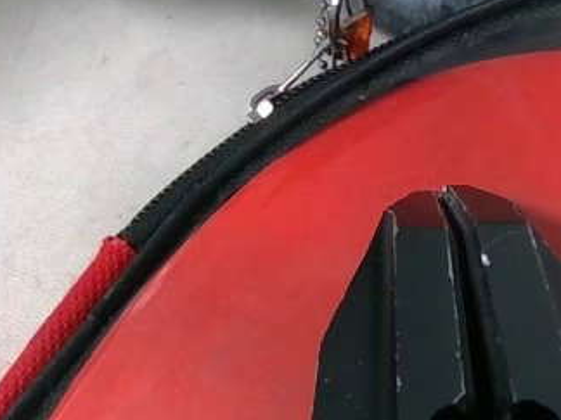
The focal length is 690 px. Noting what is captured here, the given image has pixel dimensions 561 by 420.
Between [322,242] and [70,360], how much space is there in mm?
43

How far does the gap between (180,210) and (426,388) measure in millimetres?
65

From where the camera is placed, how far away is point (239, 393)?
10.0cm

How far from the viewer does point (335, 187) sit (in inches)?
4.31

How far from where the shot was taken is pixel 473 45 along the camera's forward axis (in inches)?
4.46

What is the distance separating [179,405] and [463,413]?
2.01 inches

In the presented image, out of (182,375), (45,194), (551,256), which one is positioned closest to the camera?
(551,256)

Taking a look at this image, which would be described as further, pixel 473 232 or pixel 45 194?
pixel 45 194

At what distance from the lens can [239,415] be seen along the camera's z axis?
99mm

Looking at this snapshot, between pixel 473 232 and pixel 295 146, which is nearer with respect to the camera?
pixel 473 232

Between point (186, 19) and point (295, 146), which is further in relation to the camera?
point (186, 19)

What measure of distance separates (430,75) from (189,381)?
0.062m

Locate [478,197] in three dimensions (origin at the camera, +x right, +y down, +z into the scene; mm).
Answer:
(27, -2, 91)

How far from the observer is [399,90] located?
0.114 meters

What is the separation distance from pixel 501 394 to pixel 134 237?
2.83 inches

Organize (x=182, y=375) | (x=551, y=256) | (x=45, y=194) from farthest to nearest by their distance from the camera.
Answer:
(x=45, y=194) → (x=182, y=375) → (x=551, y=256)

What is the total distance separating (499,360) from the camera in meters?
0.063

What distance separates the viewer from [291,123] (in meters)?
0.118

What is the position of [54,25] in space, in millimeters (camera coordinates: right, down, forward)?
(-61, -50, 189)

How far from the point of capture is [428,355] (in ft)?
0.212

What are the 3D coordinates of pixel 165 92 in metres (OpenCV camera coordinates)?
(-0.027, -0.028, 0.164)

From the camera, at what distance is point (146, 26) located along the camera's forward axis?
0.584ft
